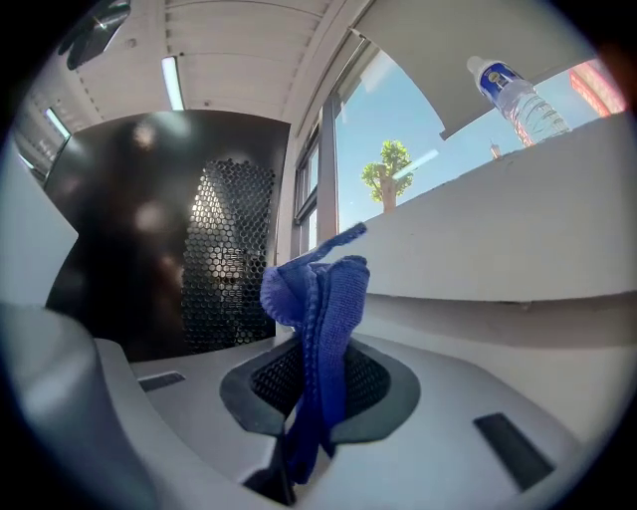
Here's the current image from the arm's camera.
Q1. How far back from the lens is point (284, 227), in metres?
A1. 1.955 m

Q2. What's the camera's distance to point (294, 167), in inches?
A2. 82.2 in

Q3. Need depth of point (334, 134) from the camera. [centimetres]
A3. 118.2 cm

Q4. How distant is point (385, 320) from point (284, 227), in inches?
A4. 75.4 in

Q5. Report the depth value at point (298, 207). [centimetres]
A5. 196.7 cm

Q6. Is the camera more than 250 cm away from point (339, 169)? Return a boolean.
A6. false

